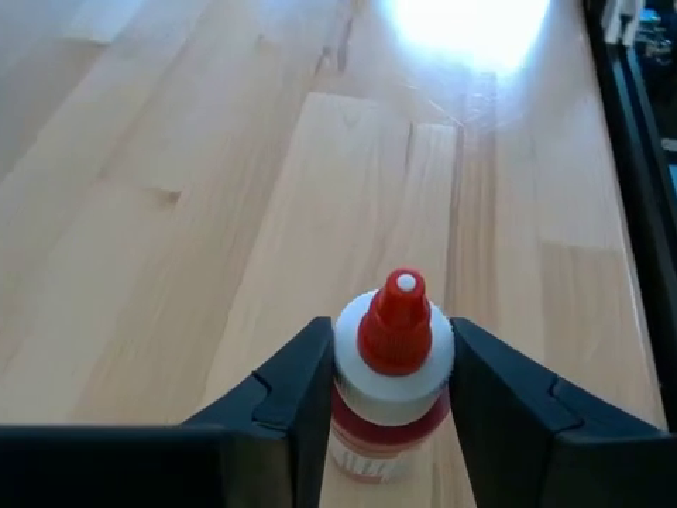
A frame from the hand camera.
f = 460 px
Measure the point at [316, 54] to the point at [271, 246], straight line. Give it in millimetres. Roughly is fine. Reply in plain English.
Straight-line distance, the point at [316, 54] to the point at [271, 246]: 161 millimeters.
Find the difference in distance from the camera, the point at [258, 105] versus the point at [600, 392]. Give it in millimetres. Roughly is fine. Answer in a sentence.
The camera's distance to the point at [258, 105] is greater than its distance to the point at [600, 392] by 92 millimeters.
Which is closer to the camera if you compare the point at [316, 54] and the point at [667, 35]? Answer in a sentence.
Checking the point at [316, 54] against the point at [667, 35], the one with less depth is the point at [316, 54].
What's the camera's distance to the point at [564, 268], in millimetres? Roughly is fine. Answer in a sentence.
The distance between the lens and the point at [564, 268] is 223 millimeters.
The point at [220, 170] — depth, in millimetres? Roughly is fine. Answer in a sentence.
The point at [220, 170] has a depth from the camera of 251 millimeters.
